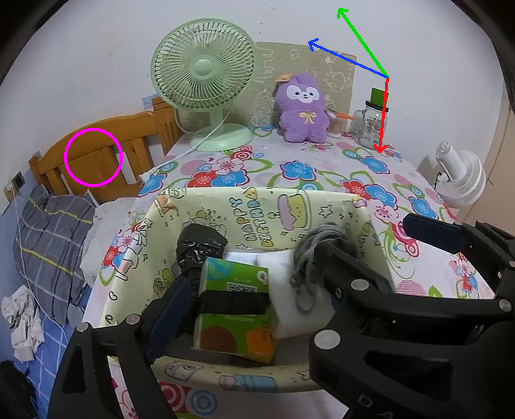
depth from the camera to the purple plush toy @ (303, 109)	43.7 cm
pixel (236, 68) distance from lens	29.5 cm
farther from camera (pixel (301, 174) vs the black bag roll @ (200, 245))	Pixel (301, 174)
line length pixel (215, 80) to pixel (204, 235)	31.0 cm
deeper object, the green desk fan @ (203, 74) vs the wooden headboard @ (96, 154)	The wooden headboard
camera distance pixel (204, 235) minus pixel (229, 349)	7.3 cm
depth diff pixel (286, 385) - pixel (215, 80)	-22.9 cm
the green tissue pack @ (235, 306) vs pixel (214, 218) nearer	The green tissue pack @ (235, 306)
